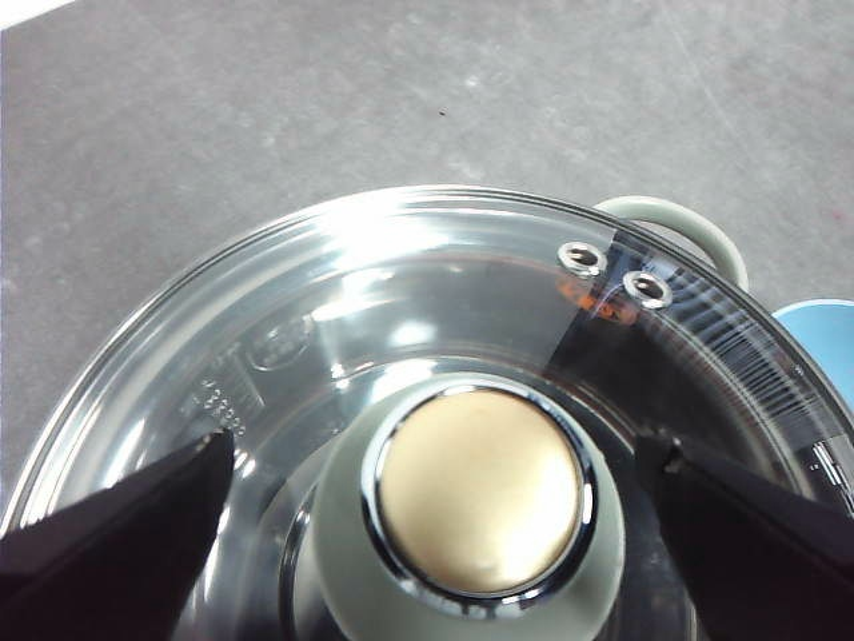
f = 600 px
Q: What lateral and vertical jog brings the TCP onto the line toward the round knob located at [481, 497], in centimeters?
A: 0.8 to the right, then 0.0 down
